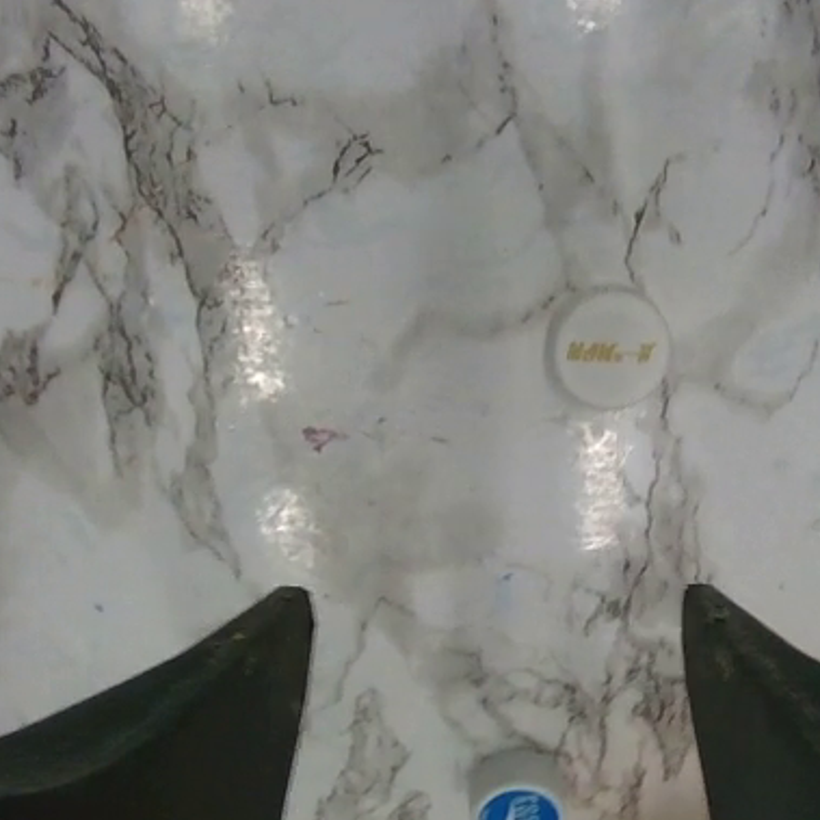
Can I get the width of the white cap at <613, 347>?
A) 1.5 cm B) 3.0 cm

B

